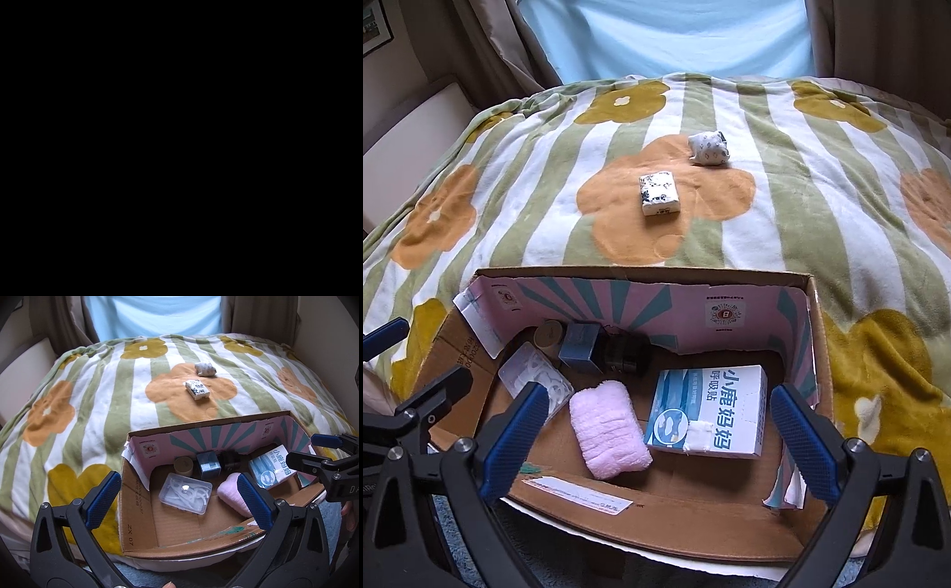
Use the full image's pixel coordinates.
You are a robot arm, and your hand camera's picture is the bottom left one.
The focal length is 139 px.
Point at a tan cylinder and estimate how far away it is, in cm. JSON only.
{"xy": [183, 465], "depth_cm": 24.4}
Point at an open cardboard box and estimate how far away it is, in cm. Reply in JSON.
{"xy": [139, 511], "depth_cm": 16.1}
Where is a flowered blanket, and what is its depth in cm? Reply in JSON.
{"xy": [89, 390], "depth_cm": 41.8}
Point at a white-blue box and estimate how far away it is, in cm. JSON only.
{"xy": [271, 469], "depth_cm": 20.9}
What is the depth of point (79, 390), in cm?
41.3
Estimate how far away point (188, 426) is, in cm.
21.3
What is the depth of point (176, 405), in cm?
36.5
